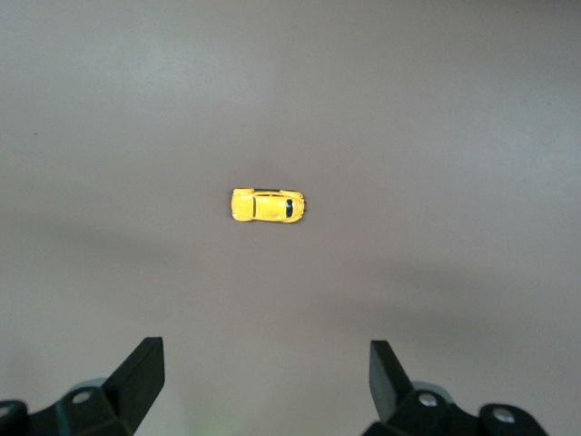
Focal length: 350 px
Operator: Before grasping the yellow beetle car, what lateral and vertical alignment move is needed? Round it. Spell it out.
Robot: Left three centimetres / up four centimetres.
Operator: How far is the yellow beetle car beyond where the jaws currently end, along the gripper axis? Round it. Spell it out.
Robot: Thirty-three centimetres.
